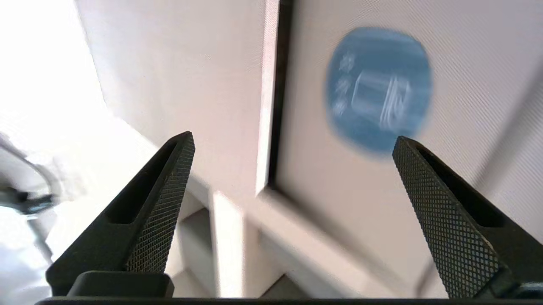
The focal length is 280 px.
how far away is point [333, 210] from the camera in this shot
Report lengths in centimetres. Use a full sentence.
Along the camera's viewing axis, point [333, 210] is 26.7 cm out.
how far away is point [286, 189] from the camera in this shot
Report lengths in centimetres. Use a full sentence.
Along the camera's viewing axis, point [286, 189] is 30.7 cm out.
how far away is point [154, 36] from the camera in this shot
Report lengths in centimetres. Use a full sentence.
Along the camera's viewing axis, point [154, 36] is 36.3 cm out.
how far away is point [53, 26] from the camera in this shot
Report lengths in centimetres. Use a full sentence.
Along the camera's viewing axis, point [53, 26] is 52.4 cm out.
